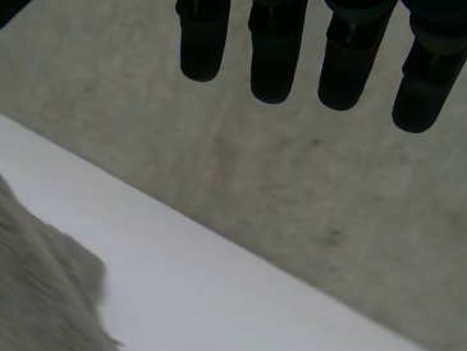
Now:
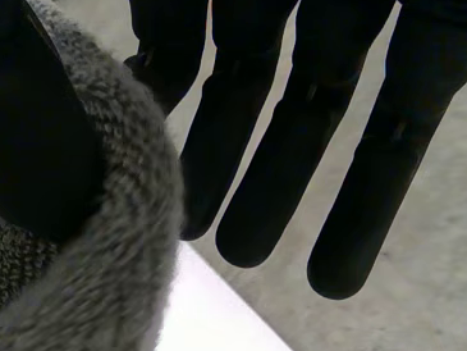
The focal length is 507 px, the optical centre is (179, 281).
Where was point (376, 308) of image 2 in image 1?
[319, 193]
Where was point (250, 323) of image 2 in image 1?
[211, 240]
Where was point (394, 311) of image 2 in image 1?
[336, 192]
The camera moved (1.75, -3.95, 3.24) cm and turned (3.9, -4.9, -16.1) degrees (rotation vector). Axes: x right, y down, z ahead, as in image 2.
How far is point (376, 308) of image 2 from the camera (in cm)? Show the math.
Same point in image 1: (319, 193)
Lens distortion: small
Without the rotation = (319, 193) rotated by (-3.9, 4.9, 16.1) degrees = (380, 275)
Shift in y = 275 - 308 = -33 px
Pixels from centre = 275 - 281 = -6 px
Depth = (focal length * move down - pixels from centre * move ahead) / shift = (507 * (-3.95) - (-6) * 3.24) / (-33) = (-2002.65 - (-19.44)) / (-33) = -1983.21 / (-33) = 60.1 cm
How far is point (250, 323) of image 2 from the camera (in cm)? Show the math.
Same point in image 1: (211, 240)
Lens distortion: small
Without the rotation = (211, 240) rotated by (-3.9, 4.9, 16.1) degrees = (260, 291)
Shift in y = 291 - 323 = -32 px
Pixels from centre = 291 - 281 = 10 px
Depth = (focal length * move down - pixels from centre * move ahead) / shift = (507 * (-3.95) - 10 * 3.24) / (-32) = (-2002.65 - 32.4) / (-32) = -2035.05 / (-32) = 63.6 cm
